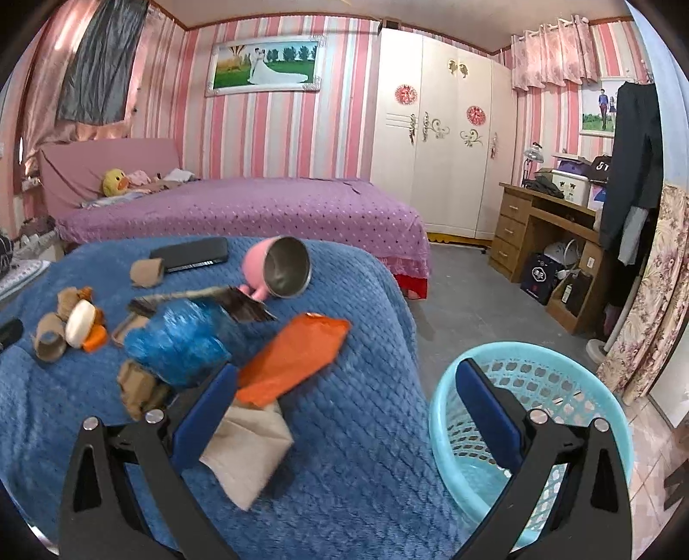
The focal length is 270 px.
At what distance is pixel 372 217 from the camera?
1054 millimetres

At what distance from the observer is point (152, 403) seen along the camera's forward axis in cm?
14.7

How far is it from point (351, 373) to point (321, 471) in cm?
10.1

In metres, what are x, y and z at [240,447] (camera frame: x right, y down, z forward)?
(-0.065, 0.102, 0.132)

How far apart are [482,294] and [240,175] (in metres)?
2.733

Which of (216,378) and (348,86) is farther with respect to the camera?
(348,86)

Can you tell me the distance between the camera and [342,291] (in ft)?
1.149

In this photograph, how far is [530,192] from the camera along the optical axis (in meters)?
1.516

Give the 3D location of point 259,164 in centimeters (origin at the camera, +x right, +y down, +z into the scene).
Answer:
(-97.6, -134.3, 269.0)

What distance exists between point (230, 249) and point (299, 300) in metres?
0.214

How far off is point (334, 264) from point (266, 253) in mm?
142

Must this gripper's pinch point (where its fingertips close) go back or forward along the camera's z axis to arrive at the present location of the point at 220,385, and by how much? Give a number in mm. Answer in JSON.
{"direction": "back", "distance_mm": 42}

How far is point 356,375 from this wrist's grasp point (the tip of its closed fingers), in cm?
10.9

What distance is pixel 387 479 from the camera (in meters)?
0.135

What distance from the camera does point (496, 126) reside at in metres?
2.097

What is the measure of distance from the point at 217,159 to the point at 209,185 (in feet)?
3.617

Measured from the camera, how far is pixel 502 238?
194.3 centimetres

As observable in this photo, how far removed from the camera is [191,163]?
2.562 metres

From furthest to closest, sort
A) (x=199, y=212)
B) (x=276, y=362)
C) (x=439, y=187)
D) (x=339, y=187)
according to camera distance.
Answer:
(x=439, y=187) > (x=339, y=187) > (x=199, y=212) > (x=276, y=362)

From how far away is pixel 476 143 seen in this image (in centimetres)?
218.1

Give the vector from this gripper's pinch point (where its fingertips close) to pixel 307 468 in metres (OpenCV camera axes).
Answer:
(-0.026, 0.084, 0.011)

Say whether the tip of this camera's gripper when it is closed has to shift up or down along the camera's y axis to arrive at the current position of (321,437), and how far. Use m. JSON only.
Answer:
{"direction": "down", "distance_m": 0.072}

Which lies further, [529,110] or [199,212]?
[529,110]

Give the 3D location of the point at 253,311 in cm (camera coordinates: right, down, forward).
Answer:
(-7.9, 2.5, 21.8)

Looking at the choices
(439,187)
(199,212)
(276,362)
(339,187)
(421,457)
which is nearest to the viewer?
(421,457)

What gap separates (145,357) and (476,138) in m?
2.909

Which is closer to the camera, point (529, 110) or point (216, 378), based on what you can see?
point (216, 378)
